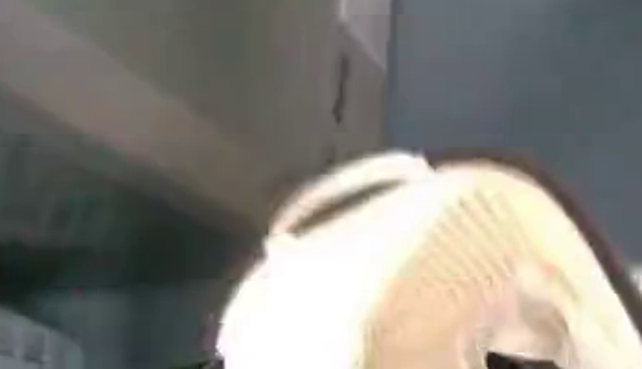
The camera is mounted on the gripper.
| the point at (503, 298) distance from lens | 0.644 metres. |
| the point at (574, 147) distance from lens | 0.698 metres. |
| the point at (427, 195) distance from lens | 0.517 metres. |
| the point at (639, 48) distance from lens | 0.702 metres. |
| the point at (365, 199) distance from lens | 0.529 metres. |
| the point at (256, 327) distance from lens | 0.577 metres. |
